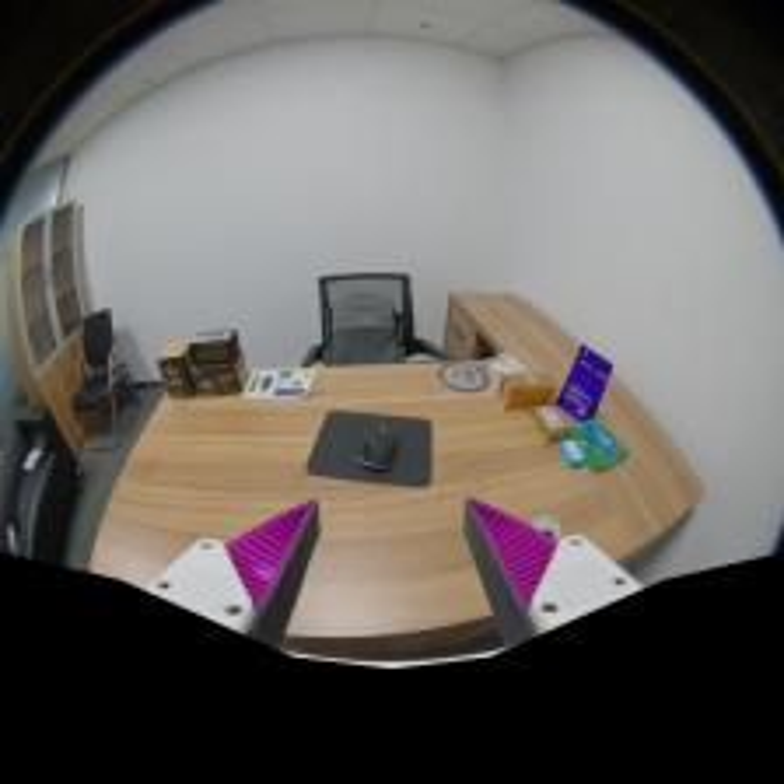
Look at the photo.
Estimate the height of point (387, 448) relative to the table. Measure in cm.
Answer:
~3.5 cm
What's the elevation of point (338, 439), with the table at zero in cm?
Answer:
~0.0 cm
